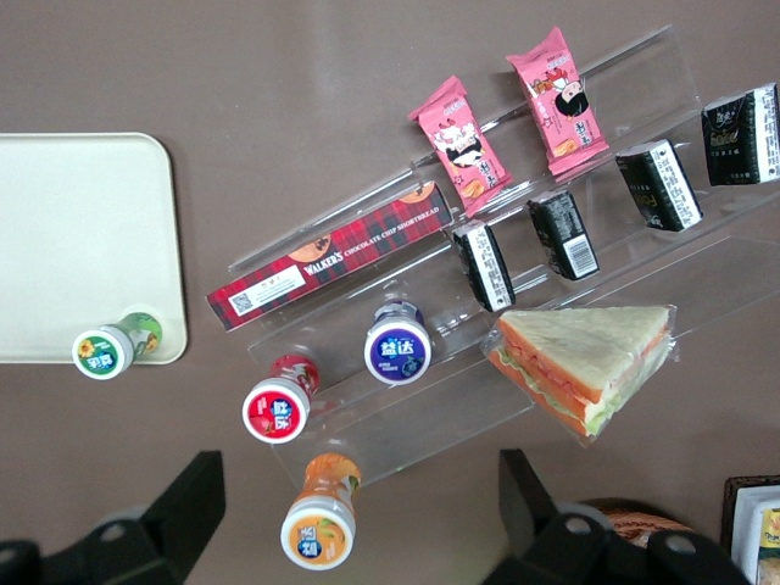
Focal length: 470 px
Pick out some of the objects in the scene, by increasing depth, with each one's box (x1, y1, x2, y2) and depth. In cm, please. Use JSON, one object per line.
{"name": "wrapped sandwich", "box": [484, 306, 675, 440], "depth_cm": 31.1}
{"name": "white bottle orange label", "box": [283, 453, 361, 569], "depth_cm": 35.1}
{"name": "black snack package", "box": [702, 83, 780, 185], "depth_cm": 37.6}
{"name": "black snack package", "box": [615, 139, 702, 232], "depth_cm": 37.8}
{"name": "black snack package", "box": [528, 190, 598, 280], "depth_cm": 38.6}
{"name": "black snack package", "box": [452, 221, 516, 312], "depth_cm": 39.7}
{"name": "red plaid cookie box", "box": [207, 182, 452, 330], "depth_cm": 42.0}
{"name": "pink snack package", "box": [507, 27, 608, 176], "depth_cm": 43.6}
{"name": "pink snack package", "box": [408, 77, 511, 218], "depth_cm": 45.4}
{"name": "clear acrylic display stand", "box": [230, 27, 780, 485], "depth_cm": 49.8}
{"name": "white tray", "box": [0, 133, 186, 364], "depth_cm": 54.1}
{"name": "white tray", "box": [731, 485, 780, 584], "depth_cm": 55.1}

